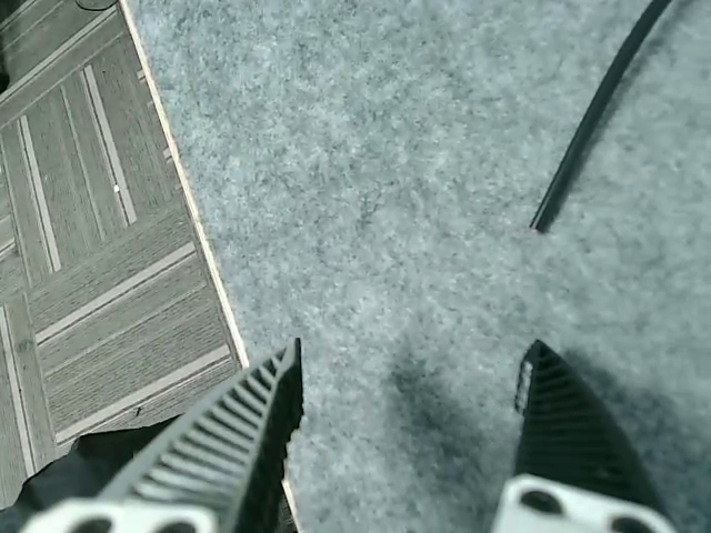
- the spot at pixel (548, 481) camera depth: 0.078m.
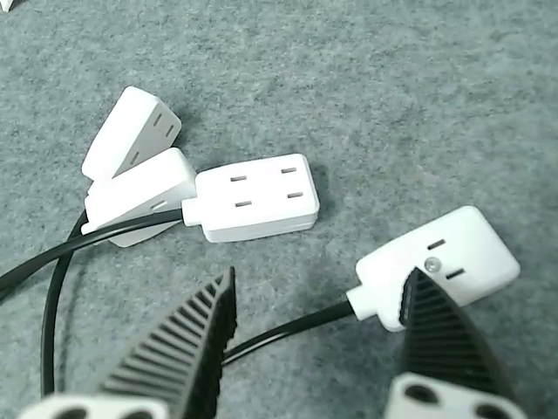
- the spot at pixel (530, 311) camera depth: 0.149m.
